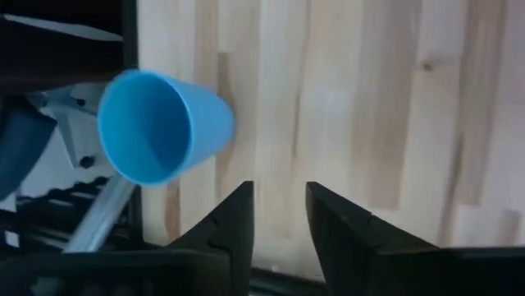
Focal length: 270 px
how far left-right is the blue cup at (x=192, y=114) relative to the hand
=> left 5.5 cm
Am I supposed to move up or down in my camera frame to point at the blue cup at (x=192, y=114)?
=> up
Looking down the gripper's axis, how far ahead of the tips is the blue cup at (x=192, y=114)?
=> 7.3 cm
